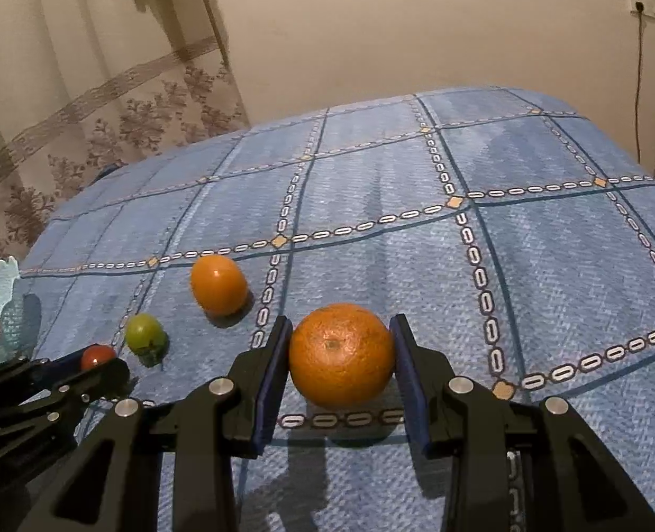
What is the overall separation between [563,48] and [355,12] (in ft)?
2.304

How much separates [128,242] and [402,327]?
305 mm

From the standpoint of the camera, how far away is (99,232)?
1.082 ft

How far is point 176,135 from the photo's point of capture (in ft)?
2.504

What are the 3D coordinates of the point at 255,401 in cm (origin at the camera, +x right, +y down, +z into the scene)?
(-1.8, 3.4, 7.6)

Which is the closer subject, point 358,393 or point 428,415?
point 428,415

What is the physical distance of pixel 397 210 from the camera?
0.220 metres

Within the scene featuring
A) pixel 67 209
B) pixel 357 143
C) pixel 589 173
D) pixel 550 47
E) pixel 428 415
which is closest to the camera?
pixel 428 415

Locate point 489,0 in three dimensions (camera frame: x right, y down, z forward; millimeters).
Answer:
(484, -794, 641)

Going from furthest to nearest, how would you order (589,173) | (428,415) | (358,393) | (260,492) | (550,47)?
(550,47), (589,173), (260,492), (358,393), (428,415)

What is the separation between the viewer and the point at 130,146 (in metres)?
0.628

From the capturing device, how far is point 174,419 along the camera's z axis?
69 millimetres

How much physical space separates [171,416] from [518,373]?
0.434 feet

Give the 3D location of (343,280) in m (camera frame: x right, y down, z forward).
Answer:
(0.010, 0.009, 0.194)

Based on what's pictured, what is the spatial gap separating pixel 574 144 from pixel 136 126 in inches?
32.74

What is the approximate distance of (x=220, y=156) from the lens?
0.398m

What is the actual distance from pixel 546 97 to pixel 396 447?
0.406m

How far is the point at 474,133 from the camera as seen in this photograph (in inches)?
10.30

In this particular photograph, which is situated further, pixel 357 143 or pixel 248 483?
pixel 357 143

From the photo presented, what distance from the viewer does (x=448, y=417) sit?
0.069 metres

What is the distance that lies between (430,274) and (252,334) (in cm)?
10.7

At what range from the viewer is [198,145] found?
1.541ft

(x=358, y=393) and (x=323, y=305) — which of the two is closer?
(x=358, y=393)
